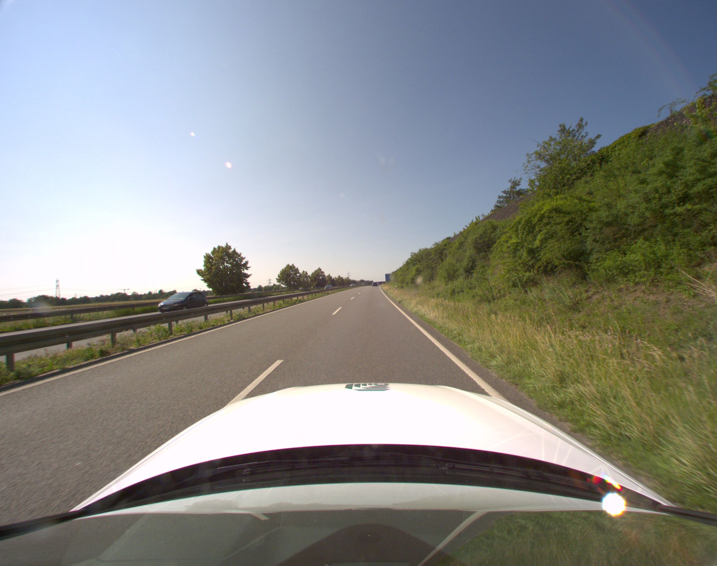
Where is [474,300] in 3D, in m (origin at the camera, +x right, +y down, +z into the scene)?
(5.82, 0.97, 14.01)

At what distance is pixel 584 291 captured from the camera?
859cm

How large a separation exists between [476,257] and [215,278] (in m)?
36.2

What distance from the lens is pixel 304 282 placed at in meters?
70.1

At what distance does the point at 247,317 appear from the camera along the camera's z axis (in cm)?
1276

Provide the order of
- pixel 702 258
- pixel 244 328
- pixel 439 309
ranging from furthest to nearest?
pixel 439 309 → pixel 244 328 → pixel 702 258

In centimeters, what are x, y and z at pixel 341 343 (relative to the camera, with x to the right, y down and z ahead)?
(-56, 156, 684)

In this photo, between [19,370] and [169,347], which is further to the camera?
[169,347]

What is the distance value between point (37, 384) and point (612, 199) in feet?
55.6

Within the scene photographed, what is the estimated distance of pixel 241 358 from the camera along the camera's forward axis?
220 inches

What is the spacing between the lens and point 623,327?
5994 millimetres

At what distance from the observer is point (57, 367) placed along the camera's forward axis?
5.51 metres

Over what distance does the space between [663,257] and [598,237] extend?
179cm

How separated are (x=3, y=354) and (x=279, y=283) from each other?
66.0 metres

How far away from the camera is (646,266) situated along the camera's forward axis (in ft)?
23.7

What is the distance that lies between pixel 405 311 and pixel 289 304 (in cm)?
1047

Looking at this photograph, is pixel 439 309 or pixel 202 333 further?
pixel 439 309

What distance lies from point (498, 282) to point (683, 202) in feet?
23.0

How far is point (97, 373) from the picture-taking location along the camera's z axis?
4835 mm

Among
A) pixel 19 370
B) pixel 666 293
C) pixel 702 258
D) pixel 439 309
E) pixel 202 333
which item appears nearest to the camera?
pixel 19 370

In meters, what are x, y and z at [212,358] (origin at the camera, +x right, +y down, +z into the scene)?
(-3.17, 1.61, 5.64)

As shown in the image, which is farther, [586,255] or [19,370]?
[586,255]

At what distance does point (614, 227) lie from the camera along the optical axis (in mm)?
8235
